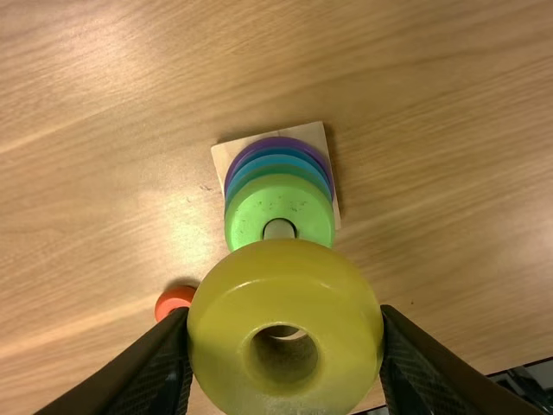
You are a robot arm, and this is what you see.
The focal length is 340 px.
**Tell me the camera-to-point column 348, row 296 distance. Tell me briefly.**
75 mm or so.

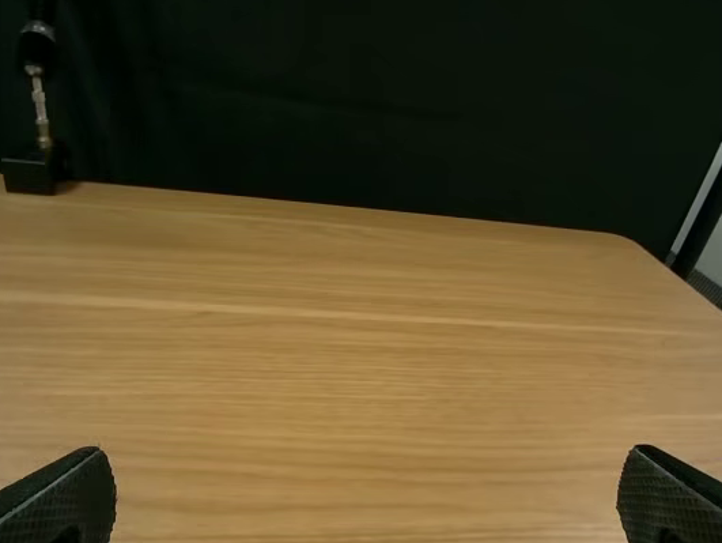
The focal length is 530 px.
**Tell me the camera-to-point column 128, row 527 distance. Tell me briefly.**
241 mm or so.

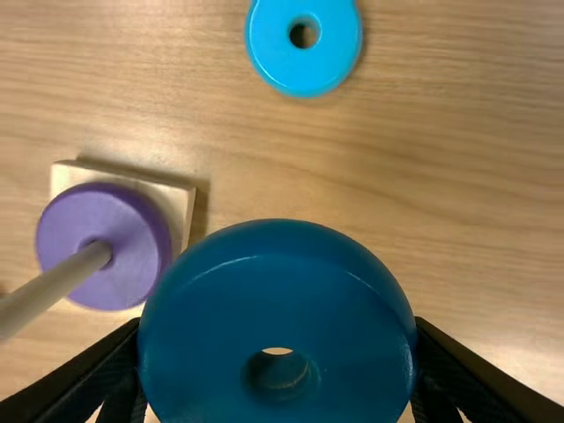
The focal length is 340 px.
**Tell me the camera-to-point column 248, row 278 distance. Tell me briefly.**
69 mm or so.

